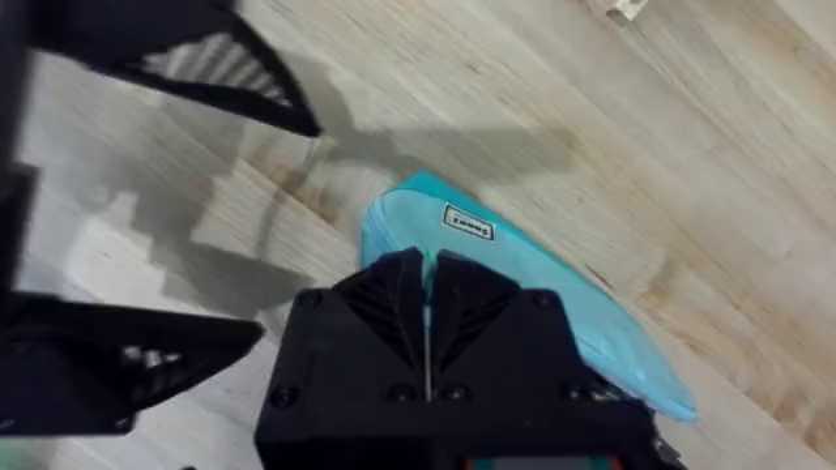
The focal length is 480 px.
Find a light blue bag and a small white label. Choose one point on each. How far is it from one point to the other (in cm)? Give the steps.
Light blue bag: at (422, 216), depth: about 26.1 cm
Small white label: at (460, 221), depth: about 27.4 cm
Difference in the image plane: about 2.2 cm
Depth difference = 27.4 - 26.1 = 1.3 cm
Total distance = sqrt(difference in the image plane^2 + depth difference^2) = sqrt(2.2^2 + 1.3^2) = 2.6 cm
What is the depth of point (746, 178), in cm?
35.0
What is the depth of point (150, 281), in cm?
32.7
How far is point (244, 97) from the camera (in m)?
0.190
